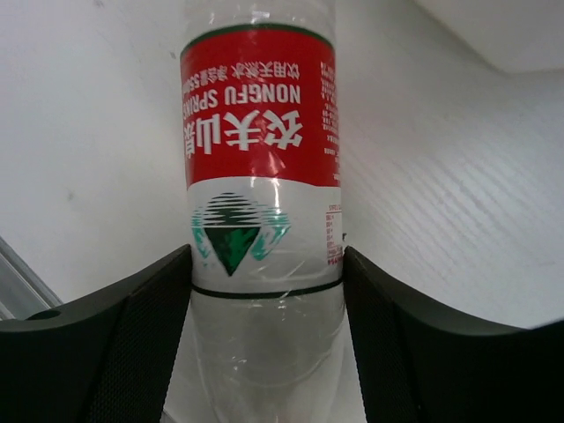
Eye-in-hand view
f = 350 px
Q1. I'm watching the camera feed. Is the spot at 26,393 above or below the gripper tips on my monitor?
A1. In the photo, the spot at 26,393 is below the gripper tips.

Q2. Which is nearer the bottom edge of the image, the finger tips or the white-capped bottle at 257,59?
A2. The finger tips are closer to the bottom edge than the white-capped bottle at 257,59.

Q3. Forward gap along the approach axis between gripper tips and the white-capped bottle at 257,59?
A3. 31 mm along the approach axis.

